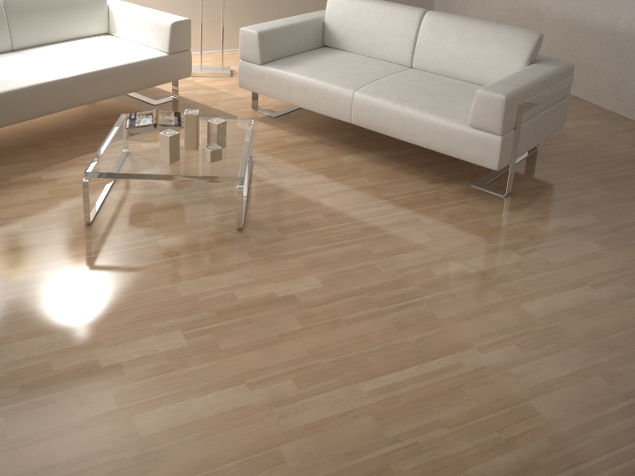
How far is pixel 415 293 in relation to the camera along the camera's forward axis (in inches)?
117

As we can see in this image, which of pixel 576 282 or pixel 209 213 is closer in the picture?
pixel 576 282

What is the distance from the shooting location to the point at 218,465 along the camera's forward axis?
2203mm

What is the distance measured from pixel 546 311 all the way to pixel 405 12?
2.17 m

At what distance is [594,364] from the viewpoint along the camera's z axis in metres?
2.67

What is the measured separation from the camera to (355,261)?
3.16 metres

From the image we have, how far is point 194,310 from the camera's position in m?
2.81

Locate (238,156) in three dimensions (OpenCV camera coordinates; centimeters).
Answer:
(-37, -38, 342)

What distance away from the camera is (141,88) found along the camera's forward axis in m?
4.34

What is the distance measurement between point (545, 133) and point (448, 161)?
548 millimetres

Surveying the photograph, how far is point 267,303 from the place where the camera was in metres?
2.87

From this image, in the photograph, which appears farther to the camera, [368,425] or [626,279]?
[626,279]

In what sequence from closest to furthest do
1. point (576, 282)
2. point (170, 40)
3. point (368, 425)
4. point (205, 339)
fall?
point (368, 425)
point (205, 339)
point (576, 282)
point (170, 40)

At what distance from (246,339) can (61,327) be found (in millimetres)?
650

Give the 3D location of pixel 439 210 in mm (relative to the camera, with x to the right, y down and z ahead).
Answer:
(592, -137, 3613)

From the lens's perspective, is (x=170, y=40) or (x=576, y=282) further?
(x=170, y=40)

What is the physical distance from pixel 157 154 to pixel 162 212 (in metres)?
0.27

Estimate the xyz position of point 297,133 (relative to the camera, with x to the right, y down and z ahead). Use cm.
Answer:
(-12, -63, 439)

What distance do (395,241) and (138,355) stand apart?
49.7 inches

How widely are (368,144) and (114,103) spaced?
1697 millimetres

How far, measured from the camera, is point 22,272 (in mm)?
2956

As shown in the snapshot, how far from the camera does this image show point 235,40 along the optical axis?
5.87 meters

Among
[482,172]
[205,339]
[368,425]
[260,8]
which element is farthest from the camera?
[260,8]
